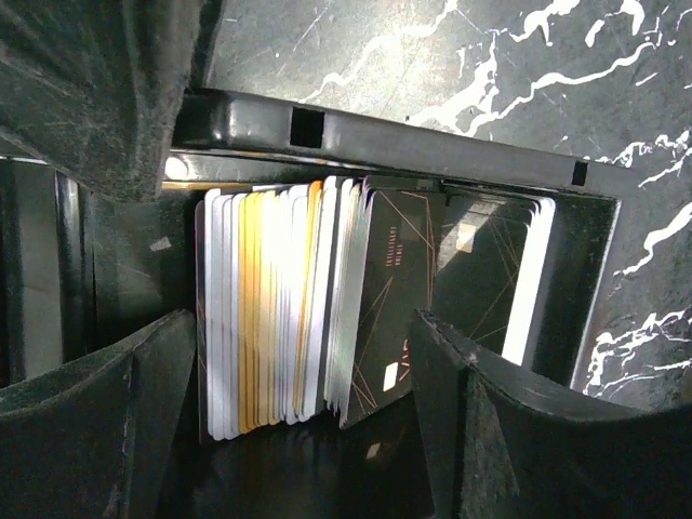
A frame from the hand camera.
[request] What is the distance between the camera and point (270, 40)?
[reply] 7.2 inches
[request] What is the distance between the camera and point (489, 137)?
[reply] 8.4 inches
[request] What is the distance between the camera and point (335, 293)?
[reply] 6.8 inches
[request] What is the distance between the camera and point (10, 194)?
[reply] 3.9 inches
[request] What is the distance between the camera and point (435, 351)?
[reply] 4.5 inches
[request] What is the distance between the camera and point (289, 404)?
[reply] 7.0 inches
